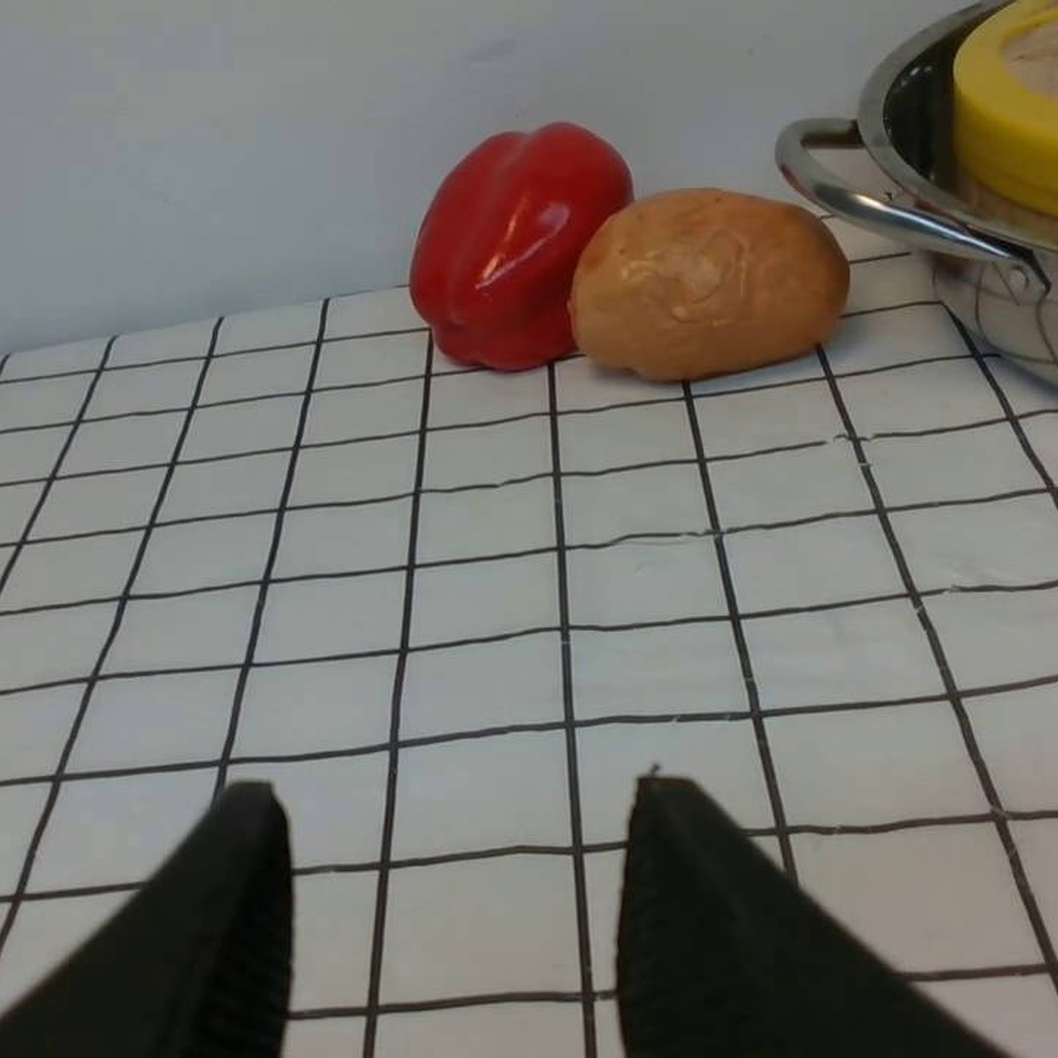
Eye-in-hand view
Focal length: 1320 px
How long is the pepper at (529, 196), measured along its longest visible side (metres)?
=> approx. 0.09 m
